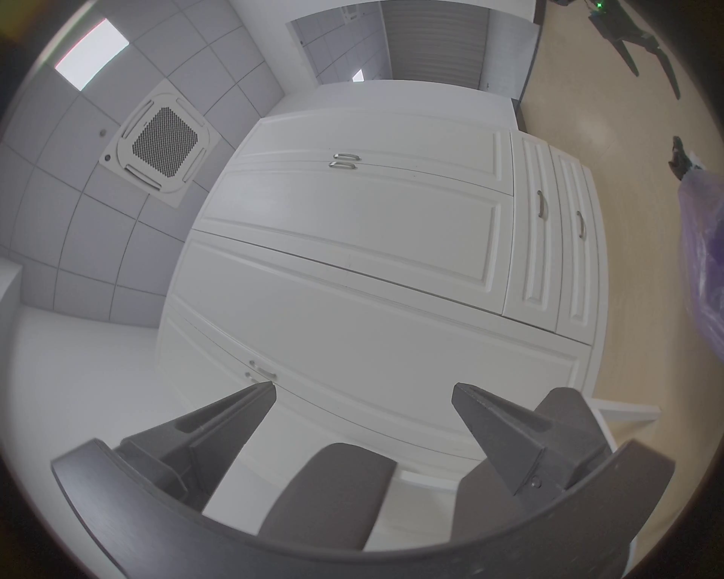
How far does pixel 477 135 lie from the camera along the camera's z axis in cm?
56.7

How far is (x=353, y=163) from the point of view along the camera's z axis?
640mm

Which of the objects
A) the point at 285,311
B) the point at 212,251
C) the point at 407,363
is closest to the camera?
the point at 407,363

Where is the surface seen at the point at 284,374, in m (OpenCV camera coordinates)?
(-0.232, 0.254, 0.537)

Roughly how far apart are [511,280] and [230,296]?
2.974ft

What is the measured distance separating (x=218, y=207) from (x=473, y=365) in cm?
117.3

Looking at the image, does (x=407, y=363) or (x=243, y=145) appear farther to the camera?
(x=243, y=145)

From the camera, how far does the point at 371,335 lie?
50.9 cm

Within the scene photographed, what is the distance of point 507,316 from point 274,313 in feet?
2.208

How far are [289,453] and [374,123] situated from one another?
1271 mm

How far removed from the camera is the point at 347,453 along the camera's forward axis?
0.394 meters

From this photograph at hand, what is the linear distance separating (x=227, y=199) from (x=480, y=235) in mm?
1037

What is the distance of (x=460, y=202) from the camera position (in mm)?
531

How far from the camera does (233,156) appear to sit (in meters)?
0.825

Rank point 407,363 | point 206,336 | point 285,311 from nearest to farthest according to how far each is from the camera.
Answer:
1. point 407,363
2. point 285,311
3. point 206,336

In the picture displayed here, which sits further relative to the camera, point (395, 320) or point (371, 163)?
point (371, 163)

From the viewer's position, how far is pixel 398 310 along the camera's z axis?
1.665ft

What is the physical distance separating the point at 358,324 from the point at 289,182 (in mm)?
606

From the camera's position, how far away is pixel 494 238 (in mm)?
487

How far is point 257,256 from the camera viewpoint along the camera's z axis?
0.641m

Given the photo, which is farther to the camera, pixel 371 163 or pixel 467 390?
pixel 371 163

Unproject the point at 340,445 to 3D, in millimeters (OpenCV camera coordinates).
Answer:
(-53, 396, 417)

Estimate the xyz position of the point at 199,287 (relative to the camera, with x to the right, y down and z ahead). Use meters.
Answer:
(-0.688, -0.012, 0.688)
